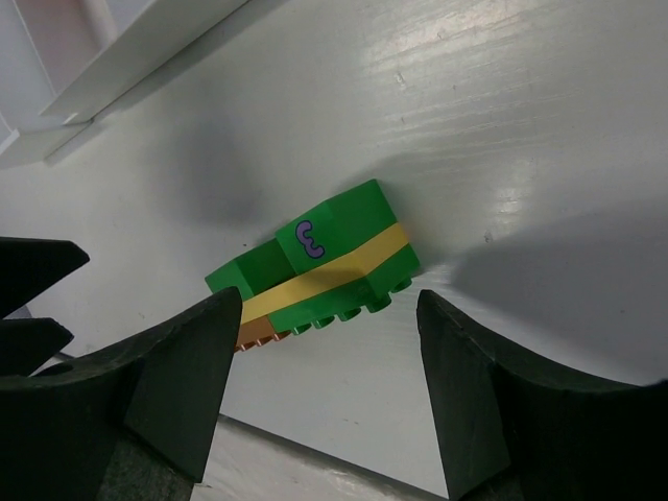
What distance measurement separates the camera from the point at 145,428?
0.080 metres

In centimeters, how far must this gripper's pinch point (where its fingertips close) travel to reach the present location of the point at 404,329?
4.7

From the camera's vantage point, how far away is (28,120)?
0.875 feet

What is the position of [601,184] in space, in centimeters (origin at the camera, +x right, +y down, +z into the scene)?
(7.3, -1.8, 11.5)

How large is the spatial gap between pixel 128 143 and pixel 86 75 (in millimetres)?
74

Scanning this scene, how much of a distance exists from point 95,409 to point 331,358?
0.161 metres

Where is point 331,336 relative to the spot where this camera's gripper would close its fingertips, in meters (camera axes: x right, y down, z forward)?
(0.000, 0.027, 0.062)

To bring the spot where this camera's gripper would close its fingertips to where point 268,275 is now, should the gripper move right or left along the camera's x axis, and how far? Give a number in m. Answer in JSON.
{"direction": "left", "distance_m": 0.028}

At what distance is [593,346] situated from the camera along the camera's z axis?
0.133 metres

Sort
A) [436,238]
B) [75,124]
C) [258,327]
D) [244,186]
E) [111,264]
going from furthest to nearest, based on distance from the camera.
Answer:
[111,264], [75,124], [244,186], [258,327], [436,238]

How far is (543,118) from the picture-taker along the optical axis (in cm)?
11.7

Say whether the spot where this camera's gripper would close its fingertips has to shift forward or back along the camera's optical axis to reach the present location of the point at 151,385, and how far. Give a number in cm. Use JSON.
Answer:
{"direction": "back", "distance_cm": 6.7}

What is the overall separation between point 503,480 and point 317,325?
101 millimetres

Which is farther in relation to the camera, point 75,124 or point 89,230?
point 89,230

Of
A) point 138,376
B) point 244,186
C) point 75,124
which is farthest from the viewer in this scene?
point 75,124

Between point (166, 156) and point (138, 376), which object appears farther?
point (166, 156)

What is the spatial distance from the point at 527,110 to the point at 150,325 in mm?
335

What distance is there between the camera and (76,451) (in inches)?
2.41

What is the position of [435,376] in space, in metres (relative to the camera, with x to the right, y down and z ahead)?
(0.027, 0.037, 0.118)

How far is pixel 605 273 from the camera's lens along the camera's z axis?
0.402 feet

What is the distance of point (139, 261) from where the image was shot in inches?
12.34

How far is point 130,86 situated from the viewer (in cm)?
22.4

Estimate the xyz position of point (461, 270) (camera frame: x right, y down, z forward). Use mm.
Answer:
(44, 8, 152)

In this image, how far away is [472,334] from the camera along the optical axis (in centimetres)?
9.9

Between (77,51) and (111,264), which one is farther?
(111,264)

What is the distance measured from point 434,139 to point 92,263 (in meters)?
0.362

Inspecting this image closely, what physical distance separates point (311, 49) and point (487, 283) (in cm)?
10.9
